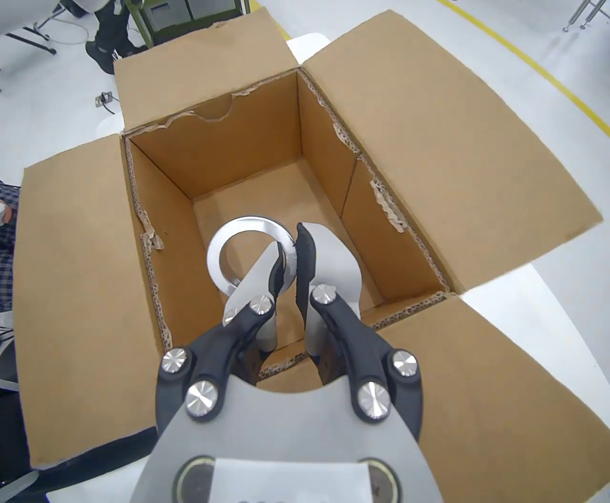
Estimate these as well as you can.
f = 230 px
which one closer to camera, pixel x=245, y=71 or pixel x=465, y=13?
Pixel x=245, y=71
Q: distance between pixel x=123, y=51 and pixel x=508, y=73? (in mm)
About 2550 mm
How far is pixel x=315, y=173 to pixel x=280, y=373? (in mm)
About 317 mm
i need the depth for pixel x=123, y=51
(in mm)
About 1339 mm
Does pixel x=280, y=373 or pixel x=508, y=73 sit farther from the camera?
Pixel x=508, y=73
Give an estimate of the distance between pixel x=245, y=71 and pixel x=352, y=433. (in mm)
About 349 mm
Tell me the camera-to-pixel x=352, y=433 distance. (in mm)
About 51 mm
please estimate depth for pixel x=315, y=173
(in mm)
About 395 mm
